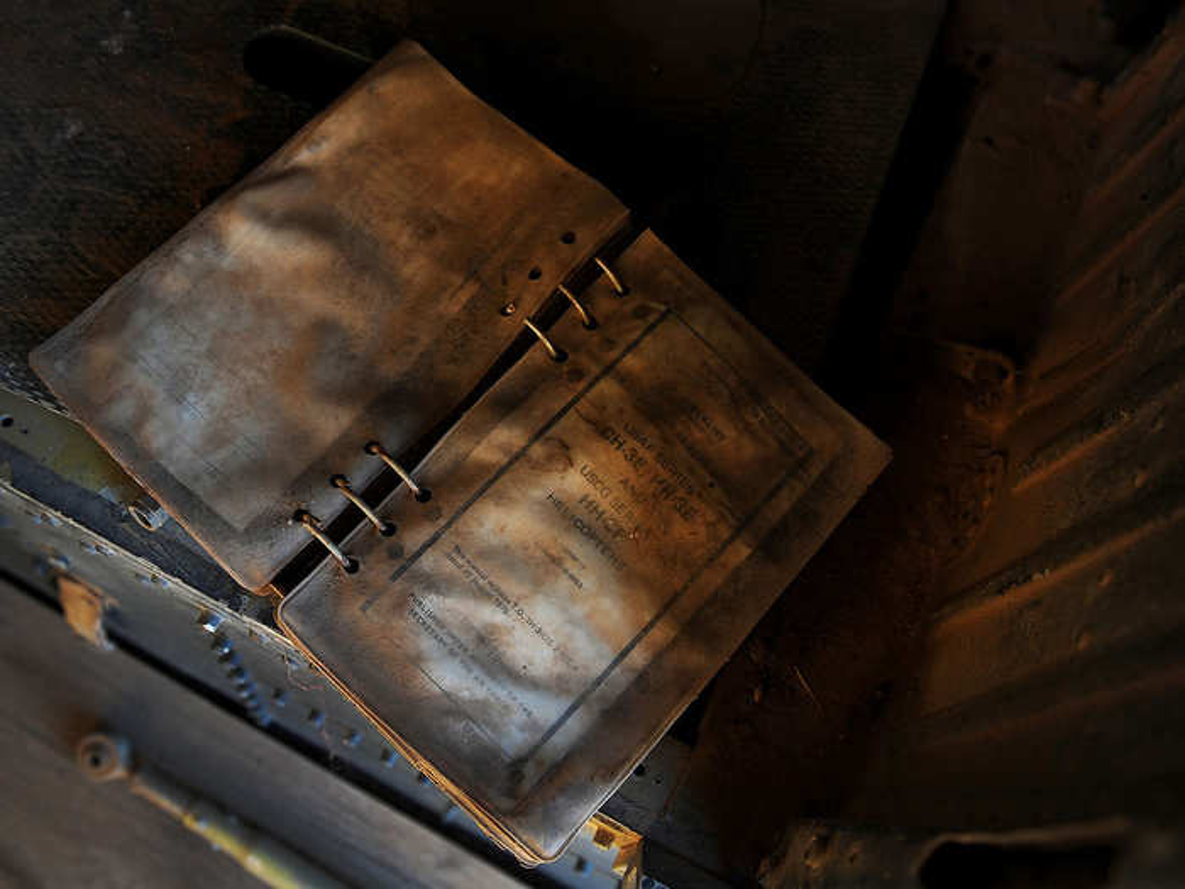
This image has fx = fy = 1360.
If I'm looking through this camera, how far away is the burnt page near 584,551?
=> About 51.4 cm from the camera.
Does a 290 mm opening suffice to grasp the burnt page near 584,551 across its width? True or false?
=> True
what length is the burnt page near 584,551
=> Approximately 20.5 cm.
